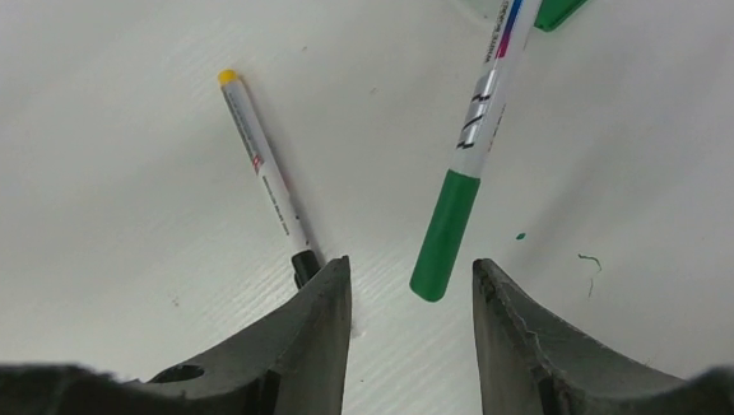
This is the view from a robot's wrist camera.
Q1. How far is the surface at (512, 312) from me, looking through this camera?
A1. It's roughly 100 mm from the lens.

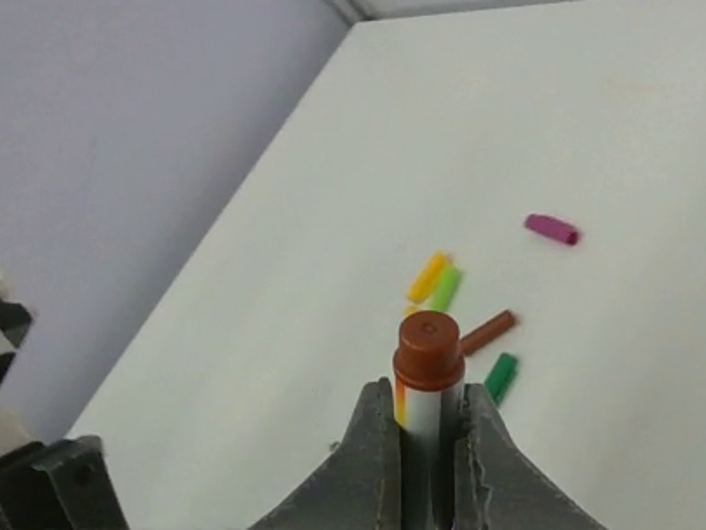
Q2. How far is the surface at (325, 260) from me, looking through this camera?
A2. It's roughly 663 mm from the lens.

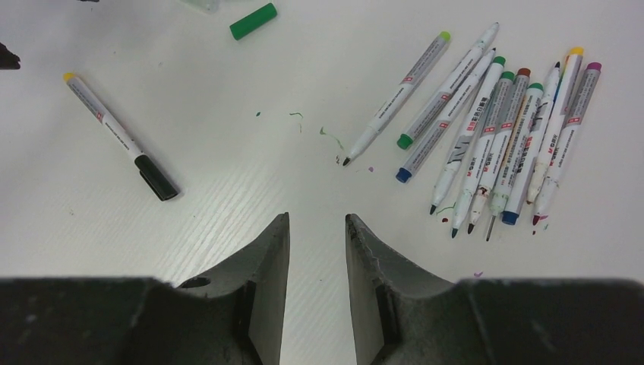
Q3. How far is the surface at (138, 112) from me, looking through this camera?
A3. It's roughly 267 mm from the lens.

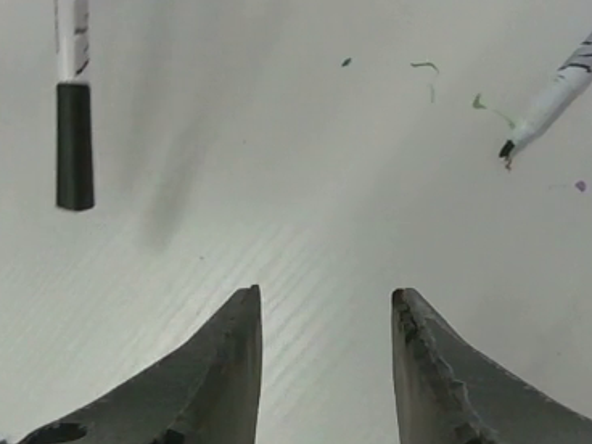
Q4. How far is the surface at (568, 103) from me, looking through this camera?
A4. It's roughly 247 mm from the lens.

